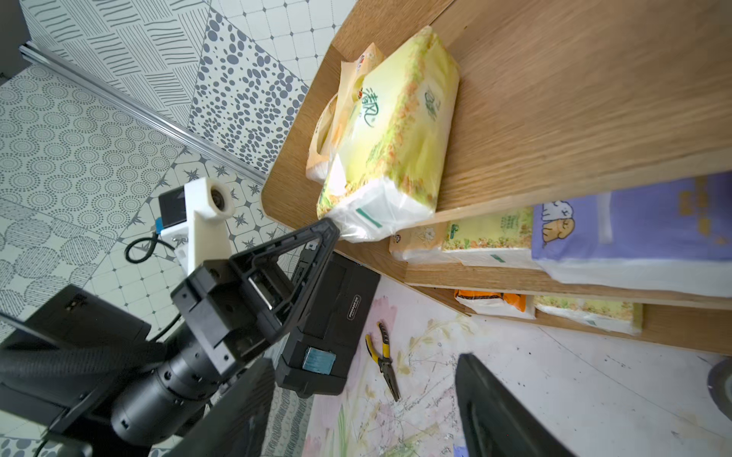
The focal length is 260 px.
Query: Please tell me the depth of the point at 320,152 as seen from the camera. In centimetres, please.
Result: 27.3 cm.
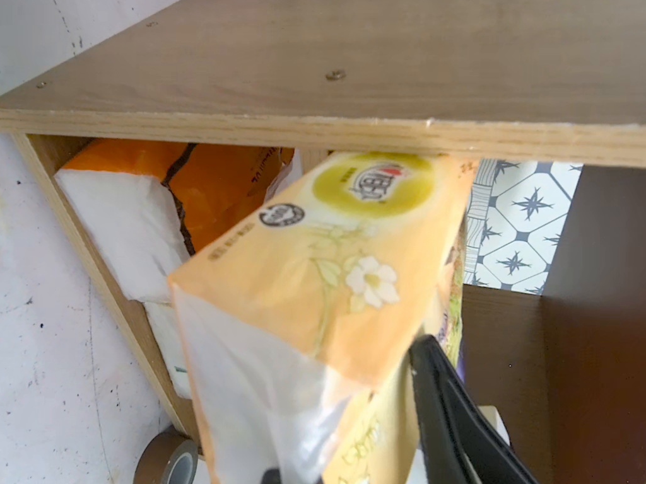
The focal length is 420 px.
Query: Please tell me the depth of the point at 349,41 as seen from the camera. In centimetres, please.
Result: 19.8 cm.
